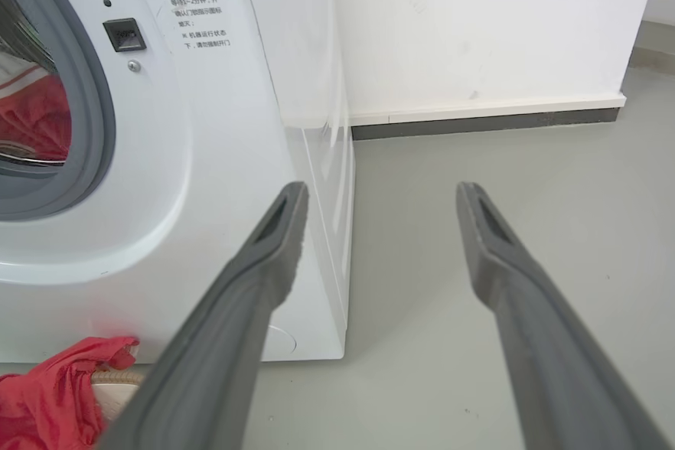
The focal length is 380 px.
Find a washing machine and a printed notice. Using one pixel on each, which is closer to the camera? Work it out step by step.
Washing machine: pixel (118, 100), depth ≈ 29.4 cm
Printed notice: pixel (192, 4), depth ≈ 23.1 cm
Comparison: 23.1 < 29.4
Closer: printed notice
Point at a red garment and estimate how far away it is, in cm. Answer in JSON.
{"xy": [36, 414], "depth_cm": 39.2}
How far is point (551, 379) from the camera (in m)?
0.060
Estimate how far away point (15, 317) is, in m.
0.458
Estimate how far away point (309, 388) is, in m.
0.529
